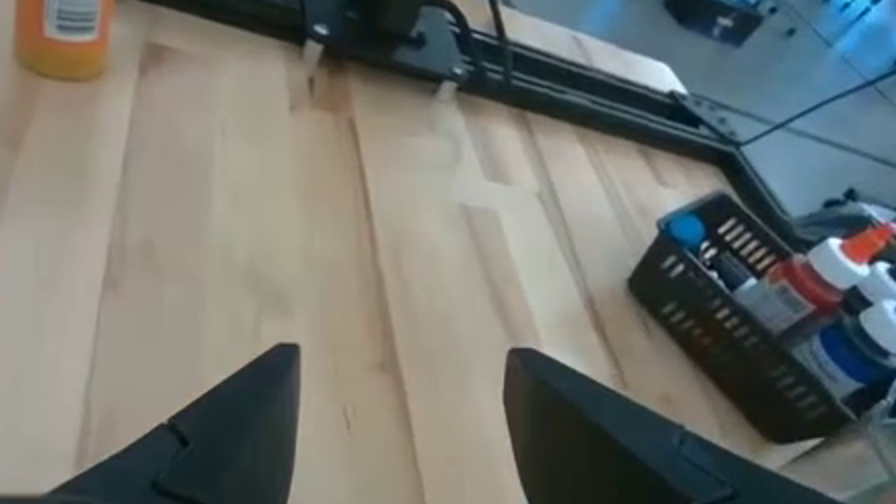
Input: Along the viewing direction, how far away is the small bottle near (803, 287) (meters)? Reply in plain English.
Output: Maybe 0.364 m.
Input: For alignment with the red cap near (865, 245), would you move the gripper left or right? Reply in plain English.
Output: Should be right.
Input: Which way is the small bottle near (803, 287), left or right of the gripper jaws? Reply in plain English.
Output: Right, judging by the image.
